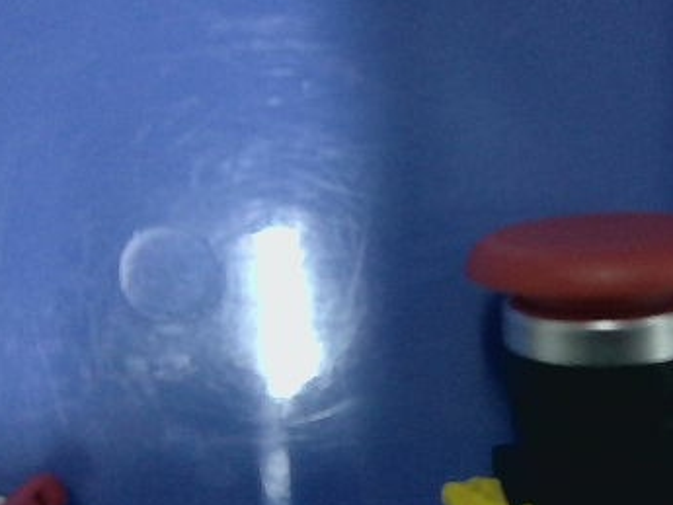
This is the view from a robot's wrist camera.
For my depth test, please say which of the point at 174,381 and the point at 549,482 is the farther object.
point at 174,381
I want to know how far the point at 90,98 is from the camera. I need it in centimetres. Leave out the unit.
14.9
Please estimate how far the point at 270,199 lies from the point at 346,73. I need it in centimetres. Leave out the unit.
2.4
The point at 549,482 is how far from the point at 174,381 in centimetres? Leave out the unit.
6.4
